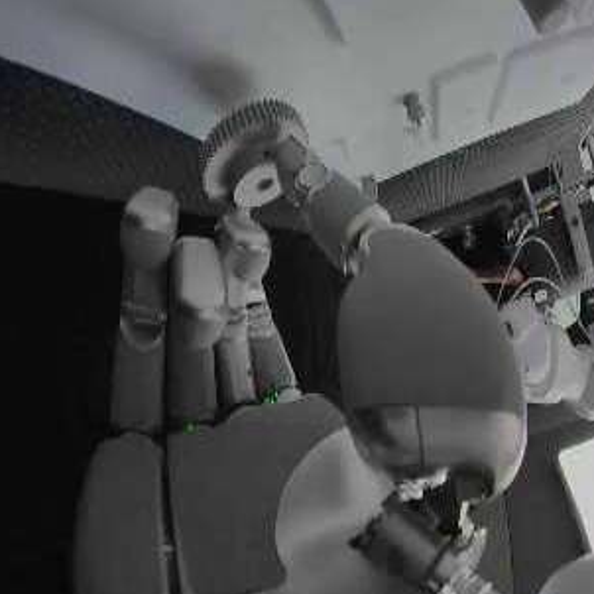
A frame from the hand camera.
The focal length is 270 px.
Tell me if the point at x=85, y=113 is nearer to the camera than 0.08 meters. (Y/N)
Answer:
N
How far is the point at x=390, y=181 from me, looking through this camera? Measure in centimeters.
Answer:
around 35.4 centimeters
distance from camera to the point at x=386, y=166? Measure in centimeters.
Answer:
around 29.2 centimeters
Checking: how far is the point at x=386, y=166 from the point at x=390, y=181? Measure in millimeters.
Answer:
around 68 millimeters
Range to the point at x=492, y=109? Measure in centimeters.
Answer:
around 18.5 centimeters
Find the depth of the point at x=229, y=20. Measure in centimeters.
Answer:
around 8.6 centimeters
